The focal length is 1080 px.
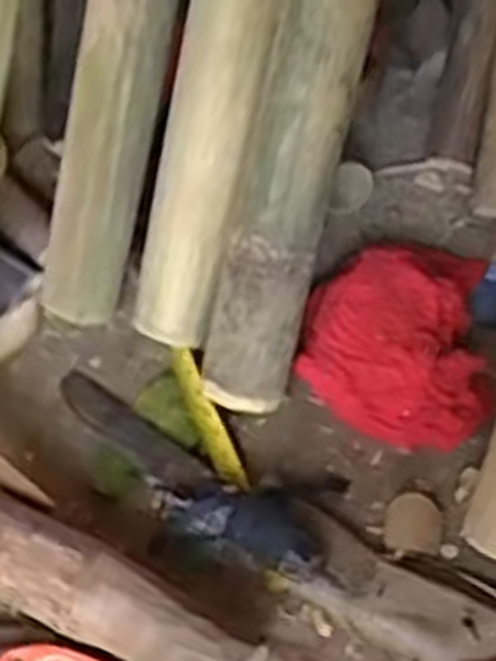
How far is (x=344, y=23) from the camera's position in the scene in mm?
793

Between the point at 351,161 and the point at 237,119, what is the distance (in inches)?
10.99

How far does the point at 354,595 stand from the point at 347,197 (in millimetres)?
503

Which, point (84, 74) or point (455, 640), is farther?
point (84, 74)

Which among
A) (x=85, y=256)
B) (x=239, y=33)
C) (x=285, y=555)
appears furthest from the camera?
(x=85, y=256)

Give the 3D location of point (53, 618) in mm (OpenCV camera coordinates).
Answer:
(-132, 197, 732)

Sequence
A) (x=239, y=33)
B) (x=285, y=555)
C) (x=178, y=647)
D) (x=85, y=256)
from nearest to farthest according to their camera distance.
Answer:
(x=178, y=647)
(x=285, y=555)
(x=239, y=33)
(x=85, y=256)

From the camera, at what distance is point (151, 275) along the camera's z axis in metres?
0.92

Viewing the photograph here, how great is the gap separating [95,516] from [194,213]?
252mm

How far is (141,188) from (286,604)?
38.7 cm

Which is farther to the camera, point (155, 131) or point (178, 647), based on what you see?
point (155, 131)

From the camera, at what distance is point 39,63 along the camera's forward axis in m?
1.18

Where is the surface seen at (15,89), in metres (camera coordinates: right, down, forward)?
(-0.239, -0.246, 1.178)

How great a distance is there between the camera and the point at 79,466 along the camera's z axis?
0.88 metres

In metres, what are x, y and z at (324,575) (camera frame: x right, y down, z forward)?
(0.055, 0.179, 0.770)

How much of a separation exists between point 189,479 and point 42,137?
494 mm

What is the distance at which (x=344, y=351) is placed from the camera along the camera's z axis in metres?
0.92

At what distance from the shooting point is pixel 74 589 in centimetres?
72.0

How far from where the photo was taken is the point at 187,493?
0.83 m

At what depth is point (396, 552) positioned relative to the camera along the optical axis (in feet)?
2.67

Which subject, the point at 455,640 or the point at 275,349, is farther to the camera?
the point at 275,349

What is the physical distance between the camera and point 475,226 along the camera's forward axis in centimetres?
113.4

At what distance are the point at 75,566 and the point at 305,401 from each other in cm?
28.2
